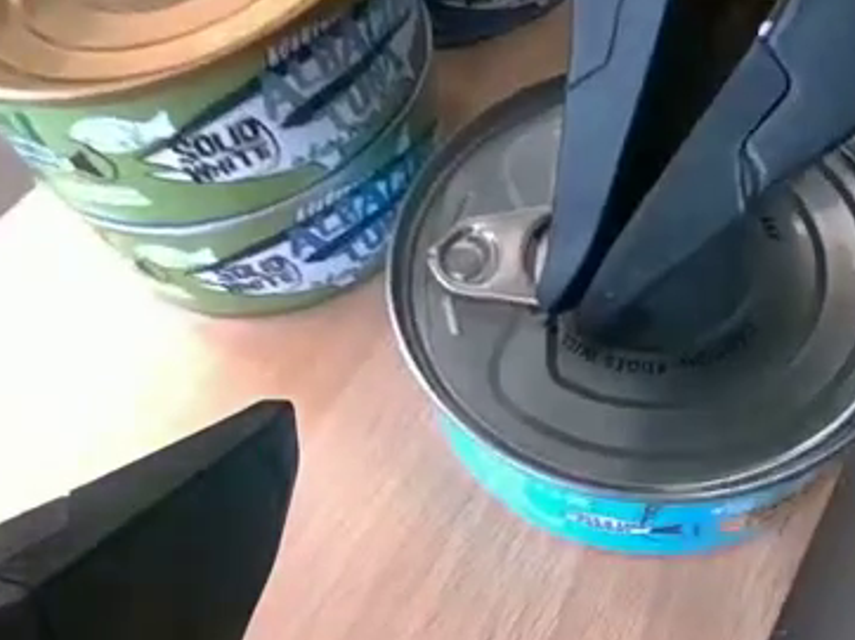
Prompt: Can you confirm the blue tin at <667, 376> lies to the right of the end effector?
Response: yes

